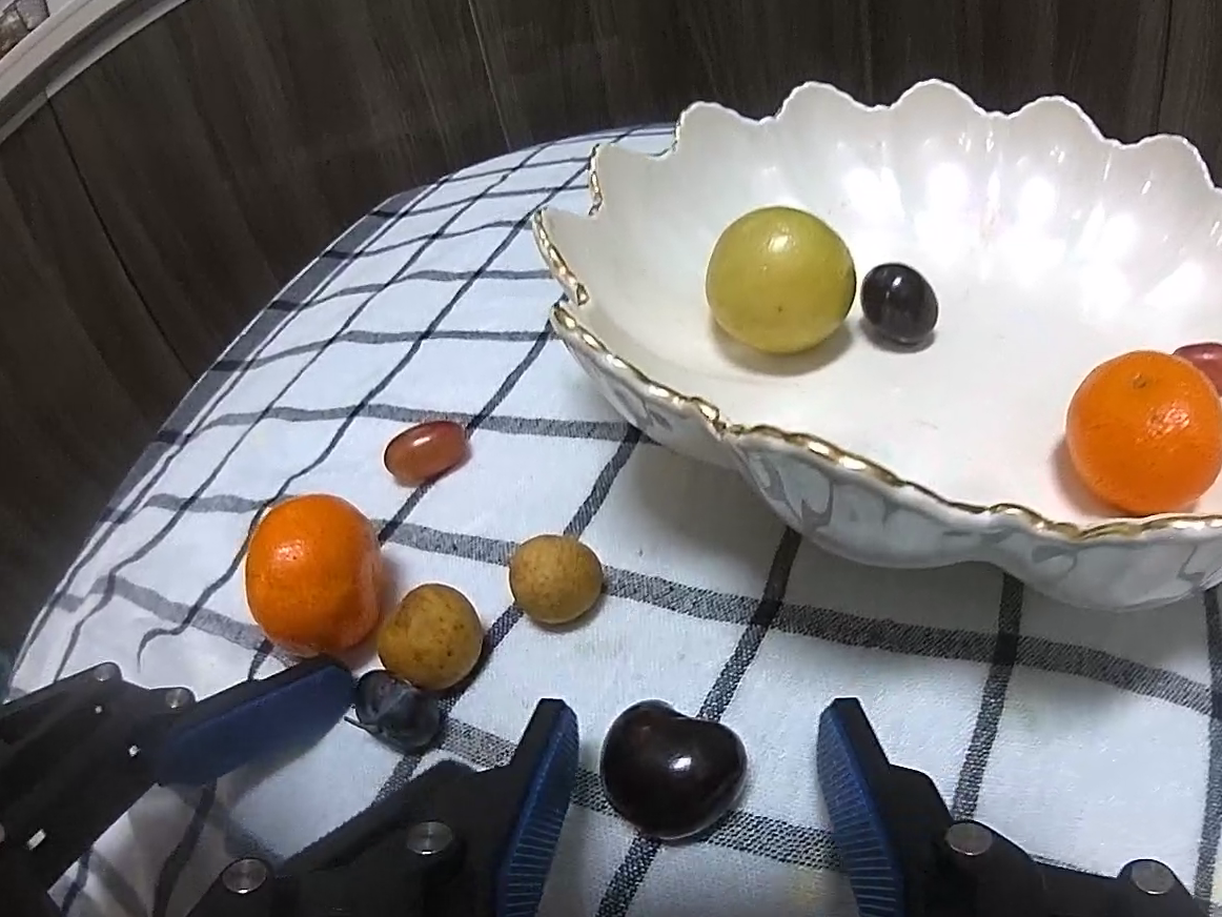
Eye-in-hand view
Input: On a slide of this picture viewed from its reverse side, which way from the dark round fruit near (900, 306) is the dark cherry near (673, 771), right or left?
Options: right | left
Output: right
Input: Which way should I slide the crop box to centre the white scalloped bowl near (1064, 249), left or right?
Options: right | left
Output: right
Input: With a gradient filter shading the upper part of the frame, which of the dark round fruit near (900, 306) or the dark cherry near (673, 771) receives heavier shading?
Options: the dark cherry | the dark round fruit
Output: the dark round fruit
